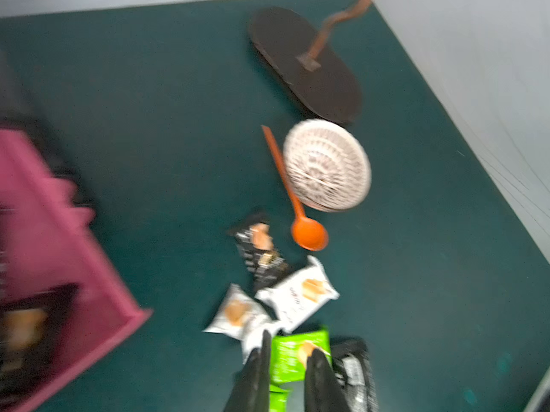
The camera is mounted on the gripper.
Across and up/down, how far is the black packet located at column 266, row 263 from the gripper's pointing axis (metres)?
0.03m left; 0.12m down

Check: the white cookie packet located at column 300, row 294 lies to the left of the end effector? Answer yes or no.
no

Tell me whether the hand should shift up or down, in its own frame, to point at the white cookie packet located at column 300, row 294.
down

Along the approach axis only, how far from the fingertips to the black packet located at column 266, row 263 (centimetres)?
approximately 21cm

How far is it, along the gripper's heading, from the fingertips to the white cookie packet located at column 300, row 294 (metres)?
approximately 0.19m

